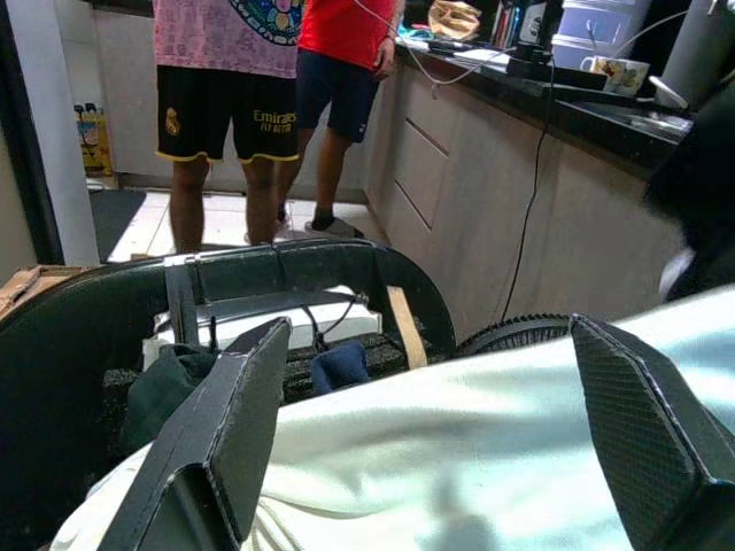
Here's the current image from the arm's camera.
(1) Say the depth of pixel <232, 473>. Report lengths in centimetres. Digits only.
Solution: 7.3
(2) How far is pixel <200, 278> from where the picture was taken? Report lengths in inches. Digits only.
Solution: 13.4
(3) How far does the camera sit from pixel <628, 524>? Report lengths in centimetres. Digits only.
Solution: 8.0
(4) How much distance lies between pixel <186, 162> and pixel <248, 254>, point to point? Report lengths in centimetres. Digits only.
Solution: 87.7
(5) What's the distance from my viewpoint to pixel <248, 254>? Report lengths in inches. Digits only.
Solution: 14.3
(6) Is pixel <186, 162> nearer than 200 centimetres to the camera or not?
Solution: yes
